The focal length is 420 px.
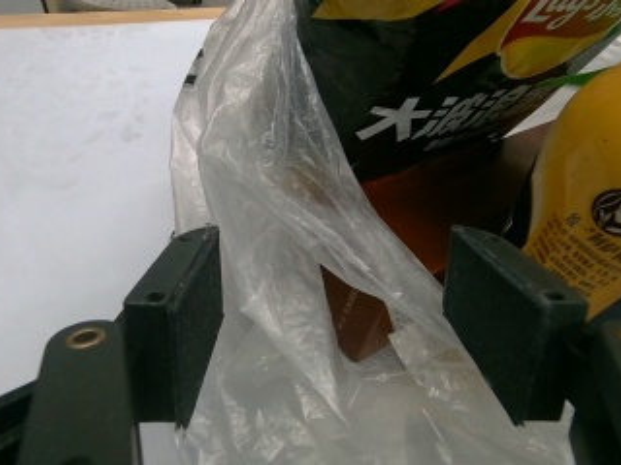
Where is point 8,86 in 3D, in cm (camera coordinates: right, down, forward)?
(-21.5, -10.4, 28.8)

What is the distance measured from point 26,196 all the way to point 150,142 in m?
0.08

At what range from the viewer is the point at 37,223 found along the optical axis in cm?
20.8

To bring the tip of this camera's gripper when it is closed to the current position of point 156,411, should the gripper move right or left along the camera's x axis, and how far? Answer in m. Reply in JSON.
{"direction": "left", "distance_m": 0.031}

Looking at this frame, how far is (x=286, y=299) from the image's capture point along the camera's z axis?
0.479 feet

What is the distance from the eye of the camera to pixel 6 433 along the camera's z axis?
2.29 inches

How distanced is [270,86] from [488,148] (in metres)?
0.12

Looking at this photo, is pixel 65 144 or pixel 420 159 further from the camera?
pixel 65 144

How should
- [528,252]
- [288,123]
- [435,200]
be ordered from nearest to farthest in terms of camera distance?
[528,252]
[288,123]
[435,200]

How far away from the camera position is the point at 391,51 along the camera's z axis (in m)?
0.12

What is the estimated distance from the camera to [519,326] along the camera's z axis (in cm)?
7.6

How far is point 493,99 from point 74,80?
0.29 m

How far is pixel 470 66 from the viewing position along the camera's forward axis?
132mm

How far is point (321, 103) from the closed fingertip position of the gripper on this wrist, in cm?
4.3

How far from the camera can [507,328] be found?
3.12 inches

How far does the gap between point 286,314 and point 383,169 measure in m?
0.07

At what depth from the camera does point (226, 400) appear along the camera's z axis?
0.16 metres

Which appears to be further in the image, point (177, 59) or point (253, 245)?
point (177, 59)

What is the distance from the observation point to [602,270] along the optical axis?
0.322 ft

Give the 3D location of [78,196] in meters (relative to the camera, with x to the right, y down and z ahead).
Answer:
(-0.127, -0.020, 0.224)

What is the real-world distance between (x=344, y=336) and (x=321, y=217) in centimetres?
6.8

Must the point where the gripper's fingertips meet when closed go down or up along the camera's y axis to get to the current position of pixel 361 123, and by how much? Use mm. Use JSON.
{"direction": "up", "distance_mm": 40}

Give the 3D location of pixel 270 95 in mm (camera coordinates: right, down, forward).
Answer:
(-13, -43, 132)

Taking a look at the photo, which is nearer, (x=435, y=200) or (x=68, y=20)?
(x=435, y=200)

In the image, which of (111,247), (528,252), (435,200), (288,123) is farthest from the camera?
(111,247)

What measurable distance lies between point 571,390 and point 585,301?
0.048ft

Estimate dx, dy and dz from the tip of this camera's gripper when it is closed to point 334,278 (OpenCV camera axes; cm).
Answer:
(0.5, 1.0, 5.2)
